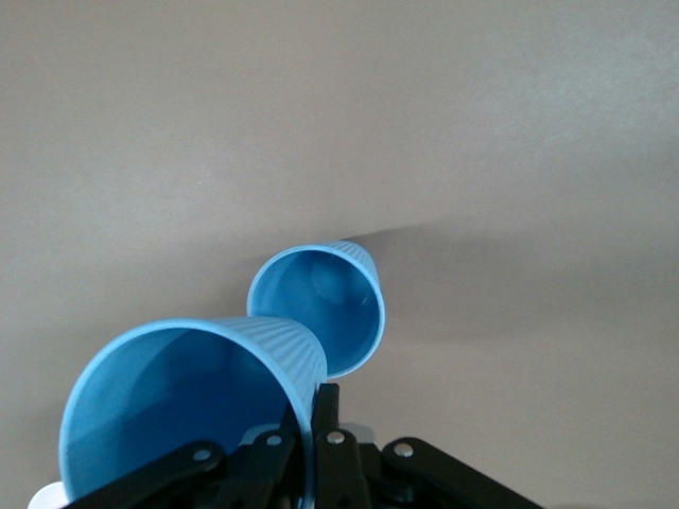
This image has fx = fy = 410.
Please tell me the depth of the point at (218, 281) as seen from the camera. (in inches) 14.1 inches.
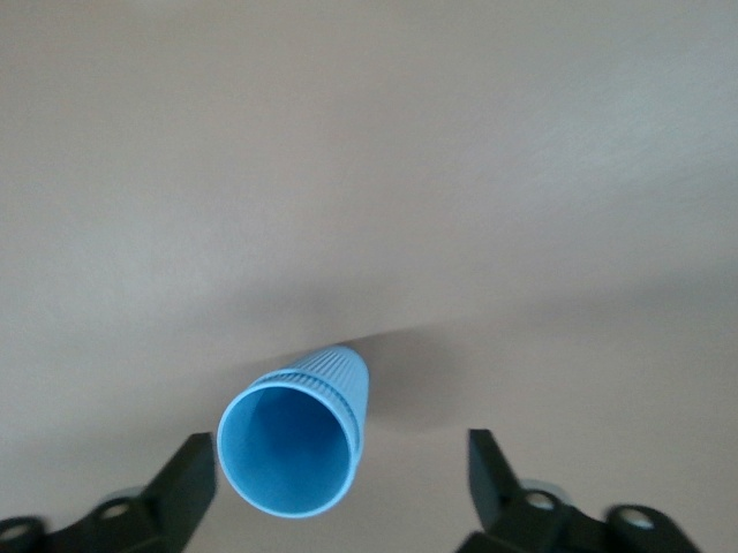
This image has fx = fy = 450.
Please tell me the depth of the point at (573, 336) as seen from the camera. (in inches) 13.6 inches.
